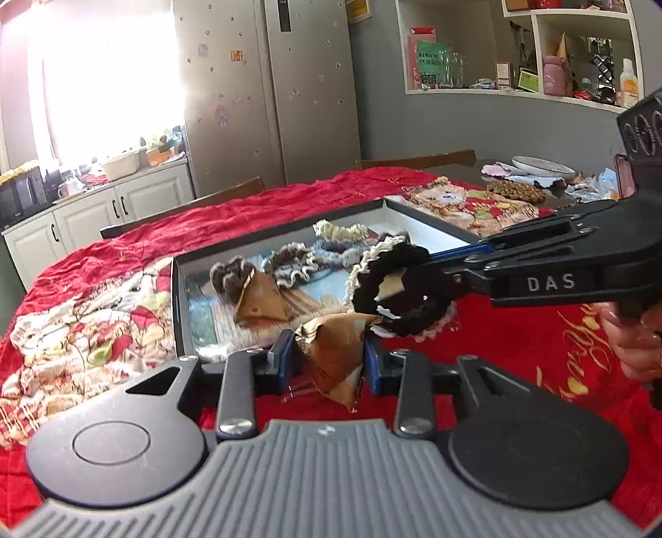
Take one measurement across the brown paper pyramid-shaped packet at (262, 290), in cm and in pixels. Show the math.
Actual span ~ 4.1 cm
Endpoints: (262, 272), (262, 318)
Apparent span = 318 - 272 = 46 px
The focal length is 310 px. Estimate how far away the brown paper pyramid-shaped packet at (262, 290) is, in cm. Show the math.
Depth = focal length * actual span / apparent span = 310 * 4.1 / 46 = 27.6 cm
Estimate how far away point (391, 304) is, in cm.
17.9
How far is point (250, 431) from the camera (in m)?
0.06
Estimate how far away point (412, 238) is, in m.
0.41
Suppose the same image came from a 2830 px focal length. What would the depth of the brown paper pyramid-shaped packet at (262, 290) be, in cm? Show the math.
Depth = focal length * actual span / apparent span = 2830 * 4.1 / 46 = 252.2 cm
